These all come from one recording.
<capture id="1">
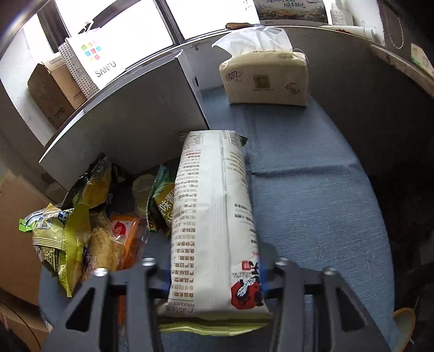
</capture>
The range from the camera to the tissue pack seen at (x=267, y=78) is 7.8 in.
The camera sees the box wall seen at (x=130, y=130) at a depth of 6.9 in.
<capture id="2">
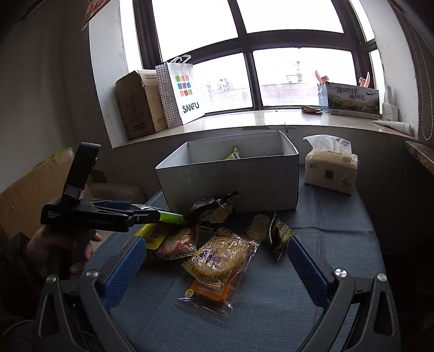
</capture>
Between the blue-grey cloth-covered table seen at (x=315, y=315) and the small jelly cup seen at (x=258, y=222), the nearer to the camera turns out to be the blue-grey cloth-covered table.
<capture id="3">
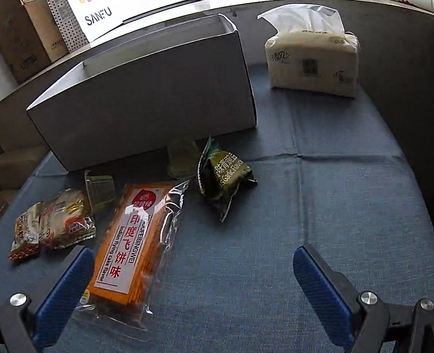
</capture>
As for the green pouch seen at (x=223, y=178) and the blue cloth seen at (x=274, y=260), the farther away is the green pouch.
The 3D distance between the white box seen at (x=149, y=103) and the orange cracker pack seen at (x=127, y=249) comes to 6.4 in.
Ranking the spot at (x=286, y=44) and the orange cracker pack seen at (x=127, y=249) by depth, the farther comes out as the spot at (x=286, y=44).
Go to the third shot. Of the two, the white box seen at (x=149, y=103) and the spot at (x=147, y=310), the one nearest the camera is the spot at (x=147, y=310).
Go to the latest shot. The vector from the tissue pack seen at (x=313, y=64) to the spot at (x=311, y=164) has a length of 6.3 in.
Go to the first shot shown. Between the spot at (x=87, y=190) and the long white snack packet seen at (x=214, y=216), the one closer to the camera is the long white snack packet seen at (x=214, y=216).
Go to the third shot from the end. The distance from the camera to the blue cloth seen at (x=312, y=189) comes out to 5.3 in.
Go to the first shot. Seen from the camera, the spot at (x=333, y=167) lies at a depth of 5.5 in.
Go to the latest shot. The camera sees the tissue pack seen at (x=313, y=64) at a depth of 11.5 in.
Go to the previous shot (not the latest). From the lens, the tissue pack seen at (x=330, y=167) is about 13.2 in away.
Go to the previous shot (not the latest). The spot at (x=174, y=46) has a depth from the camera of 39.7 in.
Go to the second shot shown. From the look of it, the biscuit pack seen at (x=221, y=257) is 8.6 in from the camera.
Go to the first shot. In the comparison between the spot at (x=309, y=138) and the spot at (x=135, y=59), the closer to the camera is the spot at (x=309, y=138).
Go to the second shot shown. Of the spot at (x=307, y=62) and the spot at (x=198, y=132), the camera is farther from the spot at (x=307, y=62).
